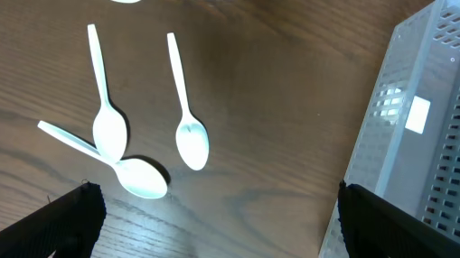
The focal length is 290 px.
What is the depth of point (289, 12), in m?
0.384
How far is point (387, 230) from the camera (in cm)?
6.8
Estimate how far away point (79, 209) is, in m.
0.085
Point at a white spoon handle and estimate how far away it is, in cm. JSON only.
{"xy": [92, 33], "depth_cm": 35.7}
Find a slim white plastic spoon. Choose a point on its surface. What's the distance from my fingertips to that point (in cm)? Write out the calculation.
Where the fingertips would meet: at (216, 199), depth ≈ 9.5 cm
Slim white plastic spoon: at (192, 143), depth ≈ 34.9 cm
Forward = object depth - fingertip depth = 34.9 - 9.5 = 25.4 cm
Right of the fingertips ≈ -3.0 cm
Down from the fingertips ≈ 2.4 cm
Distance = √(forward² + right² + down²) = √(25.4² + (-3.0)² + 2.4²) = 25.7 cm
